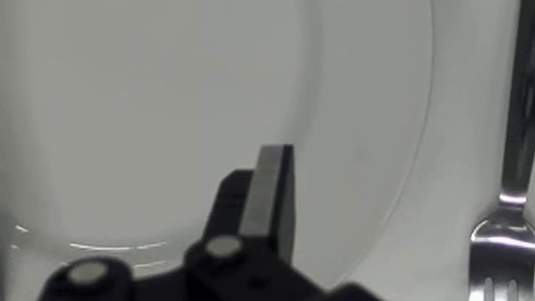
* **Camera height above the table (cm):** 26.7
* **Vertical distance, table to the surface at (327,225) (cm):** 1.8
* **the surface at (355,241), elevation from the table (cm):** 2.1
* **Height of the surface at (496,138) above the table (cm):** 0.0
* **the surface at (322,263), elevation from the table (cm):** 1.9
